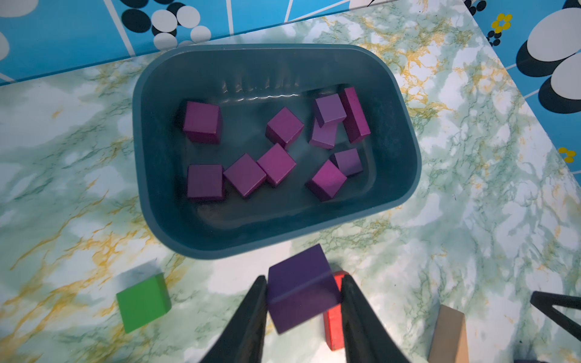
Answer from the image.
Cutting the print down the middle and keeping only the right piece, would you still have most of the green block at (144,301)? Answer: no
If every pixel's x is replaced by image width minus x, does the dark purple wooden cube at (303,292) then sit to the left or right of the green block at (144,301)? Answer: left
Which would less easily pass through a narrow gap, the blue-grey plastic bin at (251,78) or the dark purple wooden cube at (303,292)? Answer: the blue-grey plastic bin
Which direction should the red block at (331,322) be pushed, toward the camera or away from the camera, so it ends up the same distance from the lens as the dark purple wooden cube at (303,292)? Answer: toward the camera
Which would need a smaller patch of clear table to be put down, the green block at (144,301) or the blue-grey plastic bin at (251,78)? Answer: the green block
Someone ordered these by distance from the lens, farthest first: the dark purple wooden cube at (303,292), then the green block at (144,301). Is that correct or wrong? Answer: wrong
